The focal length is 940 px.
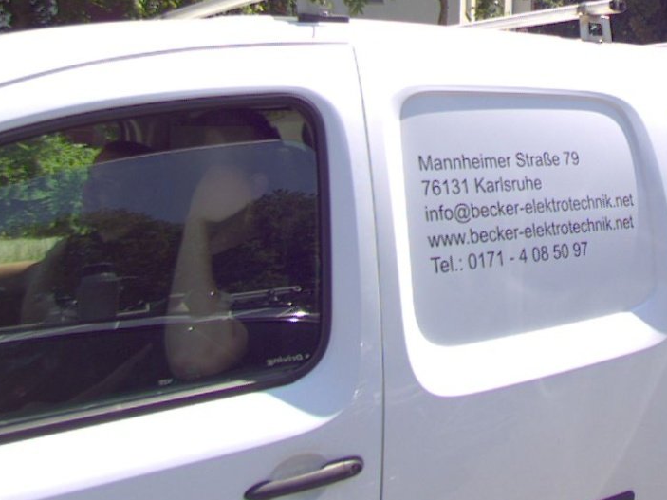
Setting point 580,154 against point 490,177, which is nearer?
point 490,177

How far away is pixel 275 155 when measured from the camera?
6.70ft

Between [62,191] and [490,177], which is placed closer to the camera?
[62,191]

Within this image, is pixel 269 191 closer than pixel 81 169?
No

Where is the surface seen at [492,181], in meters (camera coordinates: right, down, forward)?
(0.36, -0.15, 2.15)

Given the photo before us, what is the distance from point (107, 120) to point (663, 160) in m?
1.41

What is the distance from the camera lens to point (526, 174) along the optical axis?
2.23 metres

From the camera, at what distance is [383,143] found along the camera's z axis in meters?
1.97

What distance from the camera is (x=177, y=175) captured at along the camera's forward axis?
189 cm

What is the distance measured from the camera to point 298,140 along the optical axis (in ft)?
6.86

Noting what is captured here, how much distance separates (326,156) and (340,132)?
6cm

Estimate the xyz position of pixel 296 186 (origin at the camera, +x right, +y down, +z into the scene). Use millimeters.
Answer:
(-72, -132, 2050)

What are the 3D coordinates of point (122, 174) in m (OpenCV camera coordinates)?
(-0.36, -0.14, 1.79)

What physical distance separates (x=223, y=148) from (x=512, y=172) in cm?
66

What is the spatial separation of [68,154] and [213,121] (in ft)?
0.89

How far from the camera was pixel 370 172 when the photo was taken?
6.32 feet

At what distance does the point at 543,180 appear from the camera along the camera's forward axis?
221 cm

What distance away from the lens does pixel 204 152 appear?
1.97 m

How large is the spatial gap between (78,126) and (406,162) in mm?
656

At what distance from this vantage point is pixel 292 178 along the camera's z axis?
206cm

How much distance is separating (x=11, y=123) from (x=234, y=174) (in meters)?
0.46

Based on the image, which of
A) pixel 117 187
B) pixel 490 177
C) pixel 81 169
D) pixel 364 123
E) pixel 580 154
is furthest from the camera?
pixel 580 154

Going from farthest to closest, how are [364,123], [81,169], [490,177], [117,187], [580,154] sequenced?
[580,154] → [490,177] → [364,123] → [117,187] → [81,169]
